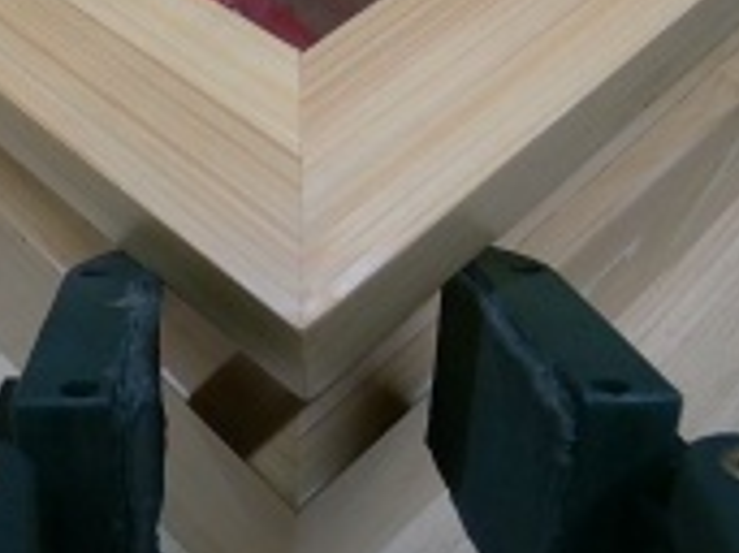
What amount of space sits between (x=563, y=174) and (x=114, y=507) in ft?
0.215

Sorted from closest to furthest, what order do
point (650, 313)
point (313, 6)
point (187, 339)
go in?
1. point (187, 339)
2. point (313, 6)
3. point (650, 313)

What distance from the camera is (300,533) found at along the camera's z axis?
11.6 centimetres

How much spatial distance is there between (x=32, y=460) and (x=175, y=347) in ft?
0.112

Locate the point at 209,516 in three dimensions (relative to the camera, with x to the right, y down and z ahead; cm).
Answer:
(-2.5, 3.7, 14.0)

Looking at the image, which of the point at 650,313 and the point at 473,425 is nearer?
the point at 473,425

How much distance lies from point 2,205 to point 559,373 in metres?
0.080

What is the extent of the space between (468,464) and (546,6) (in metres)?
0.054

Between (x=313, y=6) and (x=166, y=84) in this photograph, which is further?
(x=313, y=6)

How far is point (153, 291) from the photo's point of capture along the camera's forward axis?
3.74 inches

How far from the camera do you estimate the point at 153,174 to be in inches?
3.85

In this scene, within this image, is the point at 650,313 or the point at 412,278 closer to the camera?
the point at 412,278

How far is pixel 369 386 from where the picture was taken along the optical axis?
0.358 feet

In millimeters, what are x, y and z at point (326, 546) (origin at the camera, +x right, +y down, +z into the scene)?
(-7, 40, 136)

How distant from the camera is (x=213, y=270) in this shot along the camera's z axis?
92mm

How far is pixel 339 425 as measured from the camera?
0.106 m

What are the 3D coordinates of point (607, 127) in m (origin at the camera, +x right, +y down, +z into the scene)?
(0.027, -0.017, 0.117)

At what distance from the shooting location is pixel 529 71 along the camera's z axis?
10.9cm

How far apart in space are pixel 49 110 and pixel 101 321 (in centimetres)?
2.9

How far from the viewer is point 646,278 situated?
0.205m

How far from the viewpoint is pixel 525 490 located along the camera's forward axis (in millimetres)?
86

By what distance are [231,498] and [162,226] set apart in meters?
0.045

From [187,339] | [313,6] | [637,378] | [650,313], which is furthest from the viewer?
[650,313]
